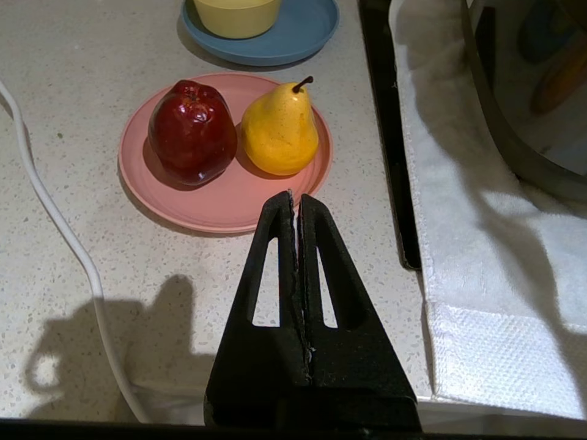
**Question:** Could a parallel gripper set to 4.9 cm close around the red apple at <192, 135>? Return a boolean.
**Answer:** False

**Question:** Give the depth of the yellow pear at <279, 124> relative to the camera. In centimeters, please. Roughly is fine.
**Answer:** I'd say 31 cm.

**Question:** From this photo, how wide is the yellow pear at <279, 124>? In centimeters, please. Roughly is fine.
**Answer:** 6 cm or so.

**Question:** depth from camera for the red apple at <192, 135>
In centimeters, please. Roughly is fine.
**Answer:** Estimated at 29 cm.

